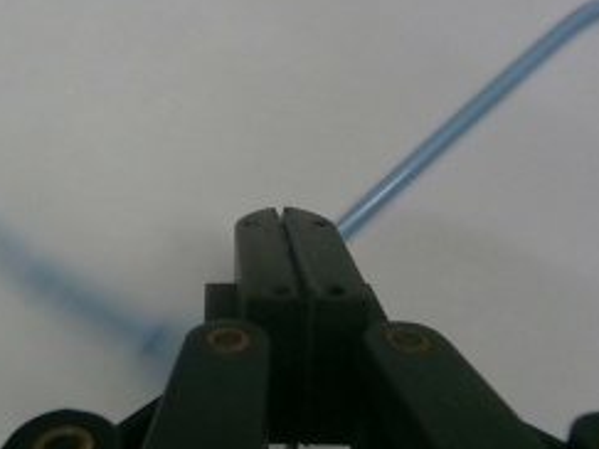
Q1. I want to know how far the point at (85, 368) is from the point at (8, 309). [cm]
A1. 2.7 cm

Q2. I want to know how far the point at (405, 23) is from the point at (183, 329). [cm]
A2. 9.9 cm

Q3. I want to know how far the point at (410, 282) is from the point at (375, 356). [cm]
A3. 6.6 cm

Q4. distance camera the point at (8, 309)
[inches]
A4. 5.2 in

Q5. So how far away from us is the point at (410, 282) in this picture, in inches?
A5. 5.2 in

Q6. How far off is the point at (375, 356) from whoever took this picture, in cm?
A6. 6.9 cm

